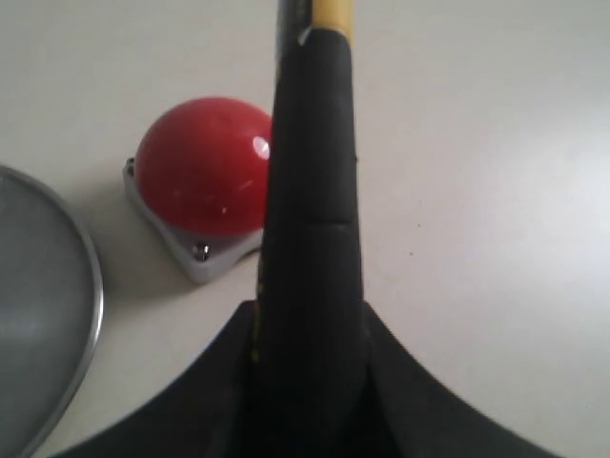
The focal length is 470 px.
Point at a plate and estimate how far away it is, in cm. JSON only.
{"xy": [91, 287], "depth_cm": 24.2}
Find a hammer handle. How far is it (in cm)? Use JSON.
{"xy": [310, 191], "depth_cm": 8.6}
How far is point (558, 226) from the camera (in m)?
0.326
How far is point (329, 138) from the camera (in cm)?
9.0
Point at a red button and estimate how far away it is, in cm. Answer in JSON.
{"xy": [202, 162], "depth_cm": 22.1}
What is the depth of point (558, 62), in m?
0.423
